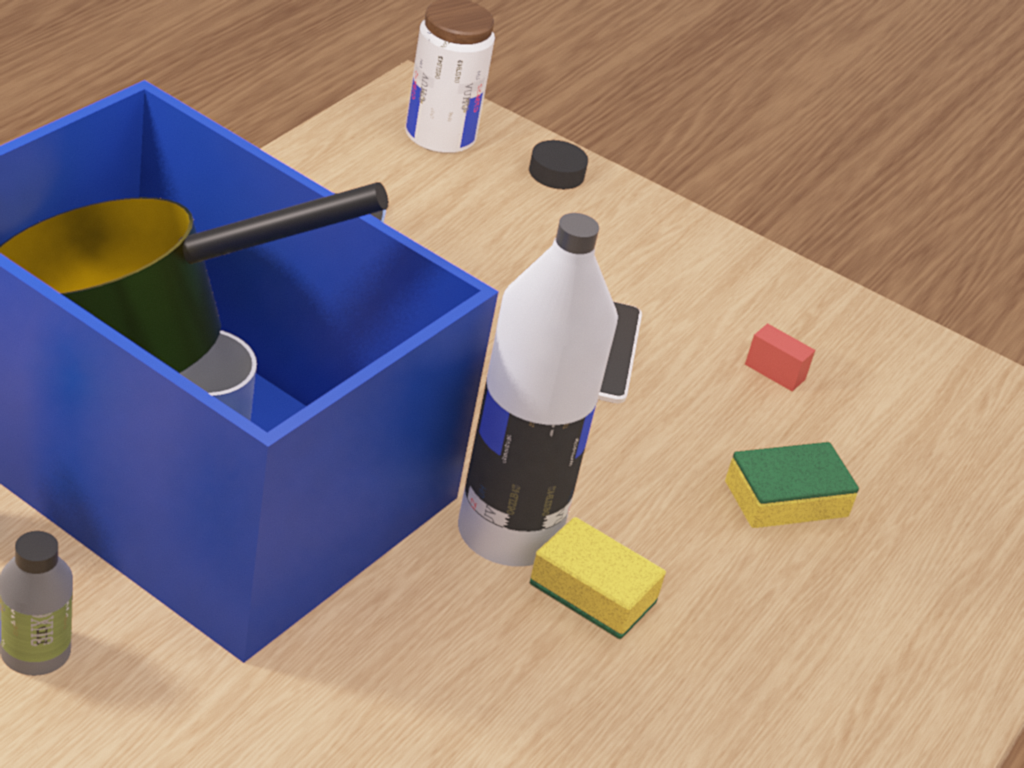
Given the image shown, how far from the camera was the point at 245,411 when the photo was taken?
1.575 meters

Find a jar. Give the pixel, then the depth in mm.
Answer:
(450, 76), 1958 mm

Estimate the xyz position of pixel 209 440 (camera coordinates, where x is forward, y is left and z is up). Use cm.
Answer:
(135.2, 21.1, -3.9)

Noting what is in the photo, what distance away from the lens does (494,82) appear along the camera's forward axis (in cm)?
345.6

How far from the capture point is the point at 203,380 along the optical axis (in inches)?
64.11

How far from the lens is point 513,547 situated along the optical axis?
1564mm

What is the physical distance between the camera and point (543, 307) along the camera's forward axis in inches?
56.19

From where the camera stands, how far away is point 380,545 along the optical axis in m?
1.548

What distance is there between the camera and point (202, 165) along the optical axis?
1.622m

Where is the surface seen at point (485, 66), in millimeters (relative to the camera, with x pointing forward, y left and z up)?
(1972, 27, 322)

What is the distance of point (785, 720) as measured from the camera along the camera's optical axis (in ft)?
4.914

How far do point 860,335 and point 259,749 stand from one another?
0.790m

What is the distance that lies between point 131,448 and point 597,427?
0.471 meters

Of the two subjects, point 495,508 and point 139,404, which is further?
point 495,508

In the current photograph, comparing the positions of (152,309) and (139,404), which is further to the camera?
(152,309)

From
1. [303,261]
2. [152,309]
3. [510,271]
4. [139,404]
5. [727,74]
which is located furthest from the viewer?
[727,74]

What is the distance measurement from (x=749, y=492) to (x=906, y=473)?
0.180m

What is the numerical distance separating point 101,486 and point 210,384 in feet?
0.632
